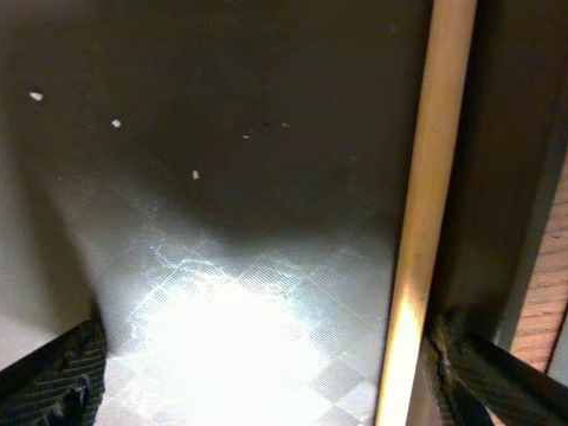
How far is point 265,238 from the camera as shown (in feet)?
0.30

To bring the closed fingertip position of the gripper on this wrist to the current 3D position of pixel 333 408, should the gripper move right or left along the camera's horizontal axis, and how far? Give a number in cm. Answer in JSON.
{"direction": "right", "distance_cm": 2.1}

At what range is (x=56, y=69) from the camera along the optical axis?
7.1 centimetres

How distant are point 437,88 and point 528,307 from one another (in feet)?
0.23

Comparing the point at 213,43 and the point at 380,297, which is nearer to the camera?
the point at 213,43

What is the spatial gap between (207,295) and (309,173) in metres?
0.04

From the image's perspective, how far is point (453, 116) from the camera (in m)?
0.08

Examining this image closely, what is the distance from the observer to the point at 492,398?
7.3cm

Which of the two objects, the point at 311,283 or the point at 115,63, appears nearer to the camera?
the point at 115,63

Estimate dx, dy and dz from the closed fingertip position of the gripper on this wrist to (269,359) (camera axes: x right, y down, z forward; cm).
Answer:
(0.3, 0.5, 0.9)

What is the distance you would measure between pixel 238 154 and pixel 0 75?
49 millimetres

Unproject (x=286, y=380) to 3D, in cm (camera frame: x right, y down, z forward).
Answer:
(0.1, 4.7, 10.7)

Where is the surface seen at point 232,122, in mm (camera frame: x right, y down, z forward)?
(-11, -19, 79)

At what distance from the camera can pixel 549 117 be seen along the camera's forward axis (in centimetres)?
8.0

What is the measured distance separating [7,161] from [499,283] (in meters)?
0.11

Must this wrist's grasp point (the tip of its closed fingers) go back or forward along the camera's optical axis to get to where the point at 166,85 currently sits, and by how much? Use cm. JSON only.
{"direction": "back", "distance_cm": 2.0}

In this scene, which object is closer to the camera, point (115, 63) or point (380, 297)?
point (115, 63)

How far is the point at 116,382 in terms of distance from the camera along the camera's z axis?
0.331 ft

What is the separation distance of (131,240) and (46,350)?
0.091 ft

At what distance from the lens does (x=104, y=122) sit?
76mm

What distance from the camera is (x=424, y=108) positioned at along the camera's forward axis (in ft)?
0.27

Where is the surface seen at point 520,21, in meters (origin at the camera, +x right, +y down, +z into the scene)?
(0.045, -0.036, 0.075)

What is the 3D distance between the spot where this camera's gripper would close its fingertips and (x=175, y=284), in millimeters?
26

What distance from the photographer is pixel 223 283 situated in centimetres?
9.3
